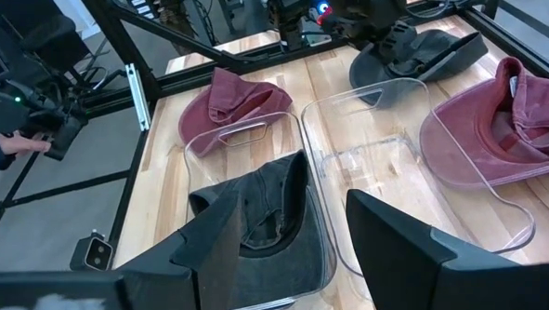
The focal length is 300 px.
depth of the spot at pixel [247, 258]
Approx. 354 mm.
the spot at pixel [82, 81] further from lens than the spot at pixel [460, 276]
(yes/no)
Yes.
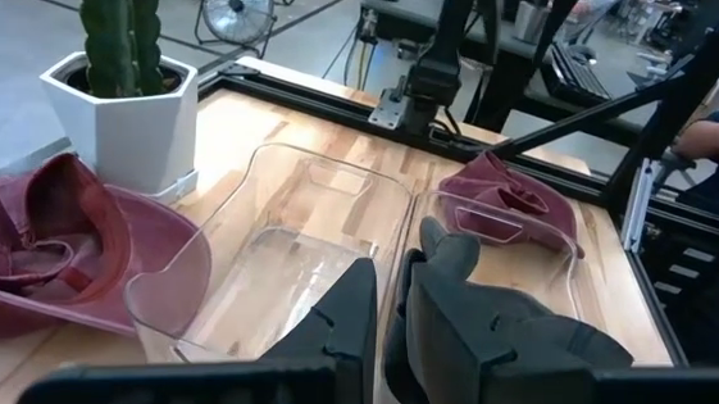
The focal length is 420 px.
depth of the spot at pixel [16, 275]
Approx. 375 mm.
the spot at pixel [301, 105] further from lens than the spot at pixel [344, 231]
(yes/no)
Yes.
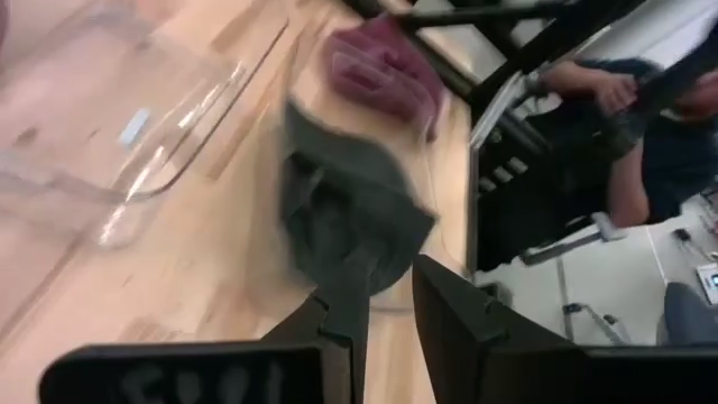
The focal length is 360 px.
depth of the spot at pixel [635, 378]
Approx. 37 mm.
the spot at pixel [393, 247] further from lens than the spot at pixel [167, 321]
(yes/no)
Yes.
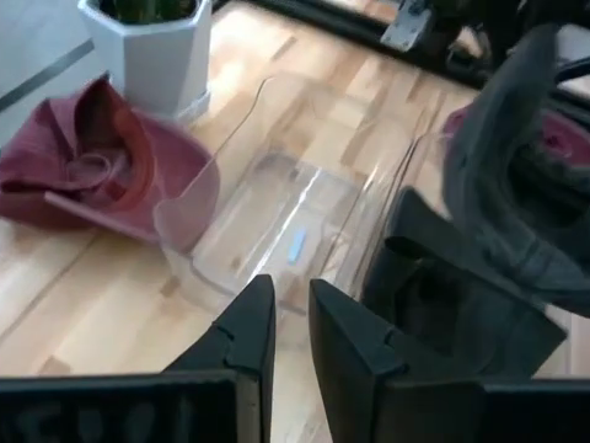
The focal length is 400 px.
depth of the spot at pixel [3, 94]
Approx. 1715 mm.
